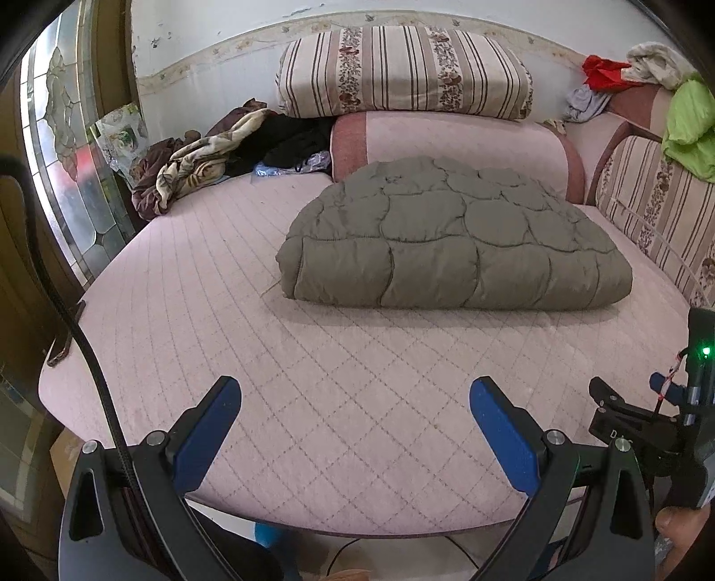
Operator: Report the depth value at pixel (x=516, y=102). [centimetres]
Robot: 52.7 centimeters
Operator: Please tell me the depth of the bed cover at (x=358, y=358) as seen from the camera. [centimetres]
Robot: 26.8 centimeters
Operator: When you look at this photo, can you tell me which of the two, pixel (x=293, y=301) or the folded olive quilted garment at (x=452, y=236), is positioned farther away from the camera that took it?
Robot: Pixel (x=293, y=301)
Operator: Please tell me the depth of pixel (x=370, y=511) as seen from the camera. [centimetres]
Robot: 16.2 centimeters
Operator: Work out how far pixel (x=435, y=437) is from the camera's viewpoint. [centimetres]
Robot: 20.2 centimeters
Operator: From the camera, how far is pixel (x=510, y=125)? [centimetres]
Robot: 58.8 centimeters
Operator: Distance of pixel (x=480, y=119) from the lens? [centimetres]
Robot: 60.3 centimeters
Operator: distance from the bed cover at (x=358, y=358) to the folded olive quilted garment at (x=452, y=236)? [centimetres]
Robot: 16.1 centimeters
